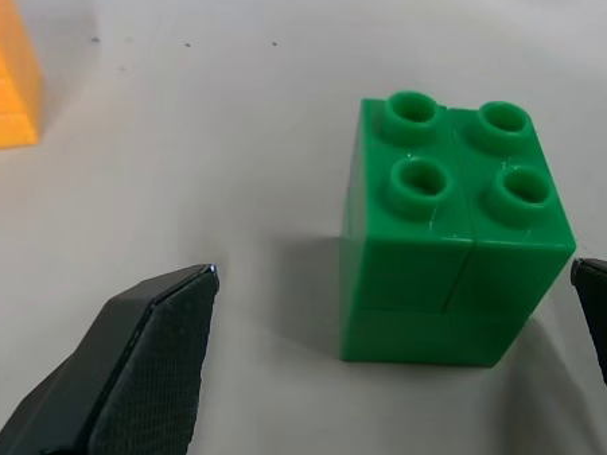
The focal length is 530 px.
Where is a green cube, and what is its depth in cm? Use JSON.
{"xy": [454, 233], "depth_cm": 7.8}
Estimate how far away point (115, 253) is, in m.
0.118
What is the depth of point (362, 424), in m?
0.099
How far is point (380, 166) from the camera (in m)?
0.083
